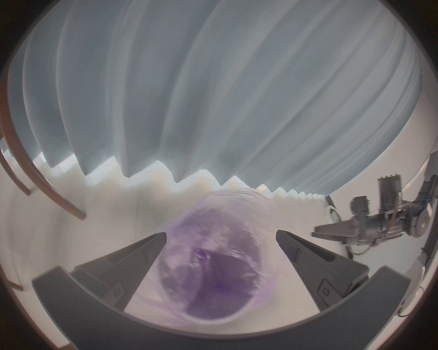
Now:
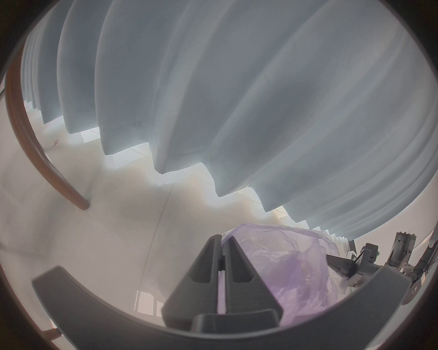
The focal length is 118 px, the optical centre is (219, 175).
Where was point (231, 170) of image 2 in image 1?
[177, 161]
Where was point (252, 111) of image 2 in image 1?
[177, 116]
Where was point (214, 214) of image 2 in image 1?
[177, 197]
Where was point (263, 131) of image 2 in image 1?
[186, 129]
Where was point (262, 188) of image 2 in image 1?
[213, 168]
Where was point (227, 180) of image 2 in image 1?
[177, 169]
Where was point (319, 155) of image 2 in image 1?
[245, 131]
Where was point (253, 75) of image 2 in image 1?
[168, 91]
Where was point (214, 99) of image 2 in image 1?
[145, 118]
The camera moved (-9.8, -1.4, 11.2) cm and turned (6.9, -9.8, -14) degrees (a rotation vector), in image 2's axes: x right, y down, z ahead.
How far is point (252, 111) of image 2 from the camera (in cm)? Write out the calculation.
Match in image 1: (177, 116)
Lens distortion: too large to triangulate
Depth ≈ 22.9 cm
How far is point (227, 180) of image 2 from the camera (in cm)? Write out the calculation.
Match in image 1: (177, 169)
Lens distortion: small
With the camera's turn undone = (177, 169) rotated by (-6.9, 9.8, 14) degrees = (199, 176)
Disparity in x = 199 − 227 = -28 px
Pixels from centre = 199 − 219 = -20 px
Depth = (focal length × move right − pixels from centre × move ahead) ÷ disparity = (118 × (-9.8) − (-20) × 11.2) ÷ (-28) = (-1156.4 − (-224)) ÷ (-28) = -932.4 ÷ (-28) = 33.3 cm
